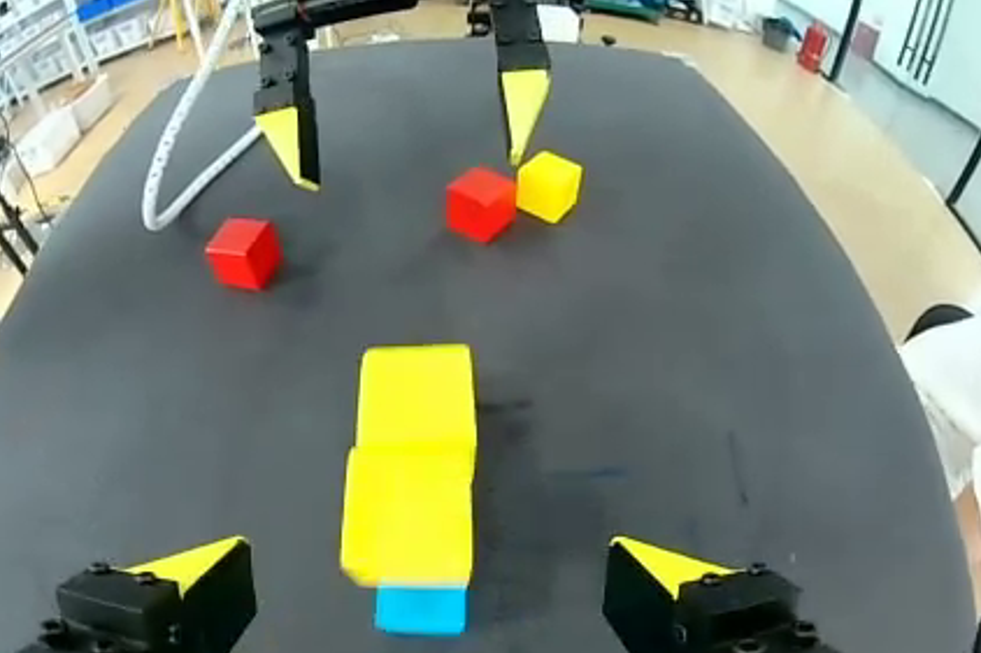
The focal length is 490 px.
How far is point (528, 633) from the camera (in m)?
0.17
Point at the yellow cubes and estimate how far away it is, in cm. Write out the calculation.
Position in the image: (412, 456)
Edges: (347, 463), (472, 468)
Apparent size = √((472 − 347)² + (468 − 463)²) = 125 px
Physical size ≈ 3.1 cm
Distance from the camera = focal length × physical size ÷ apparent size = 490 × 3.1 ÷ 125 = 12.2 cm
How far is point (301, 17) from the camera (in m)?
0.18
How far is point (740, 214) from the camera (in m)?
0.30
